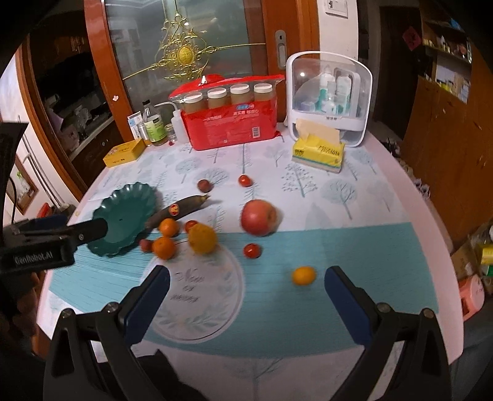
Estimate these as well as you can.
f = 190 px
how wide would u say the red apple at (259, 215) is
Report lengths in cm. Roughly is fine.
To fit around the red apple at (259, 215), the fingers should spread 7 centimetres.
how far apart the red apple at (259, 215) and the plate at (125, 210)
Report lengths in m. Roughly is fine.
distance from the red apple at (259, 215) to the plate at (125, 210) is roughly 0.37 metres
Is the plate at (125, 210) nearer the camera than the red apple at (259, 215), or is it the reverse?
Between the plate at (125, 210) and the red apple at (259, 215), the one that comes first in depth is the red apple.
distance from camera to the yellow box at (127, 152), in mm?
From where the picture was taken, the yellow box at (127, 152) is about 599 millimetres away.
